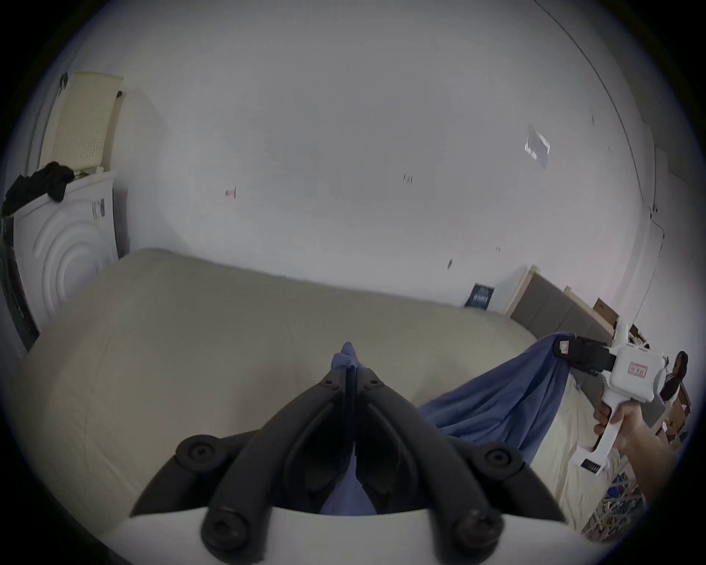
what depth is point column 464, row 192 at 75.6 centimeters
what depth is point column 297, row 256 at 79.1 centimeters
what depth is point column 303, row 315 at 58.8 centimeters
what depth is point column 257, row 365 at 38.6 centimeters
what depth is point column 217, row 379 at 31.9 centimeters
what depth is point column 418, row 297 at 96.8 centimeters
